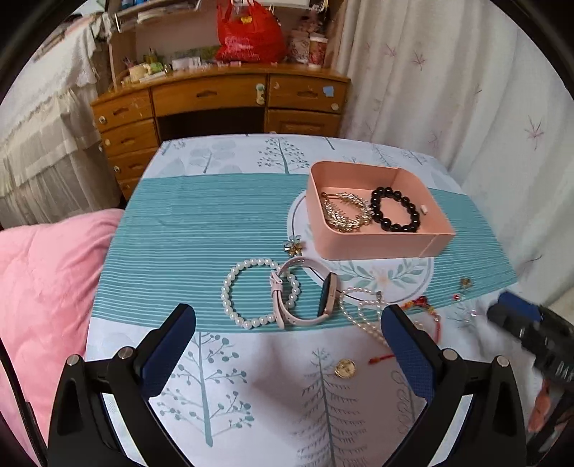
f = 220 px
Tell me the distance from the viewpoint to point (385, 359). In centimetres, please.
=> 17.3 cm.
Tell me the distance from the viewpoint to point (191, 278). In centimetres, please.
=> 20.8 cm.
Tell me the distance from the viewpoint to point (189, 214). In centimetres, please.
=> 25.9 cm.
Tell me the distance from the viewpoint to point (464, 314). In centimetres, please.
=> 20.1 cm.
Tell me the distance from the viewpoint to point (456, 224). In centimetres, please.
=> 30.3 cm.
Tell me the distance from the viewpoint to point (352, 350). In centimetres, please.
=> 17.8 cm.
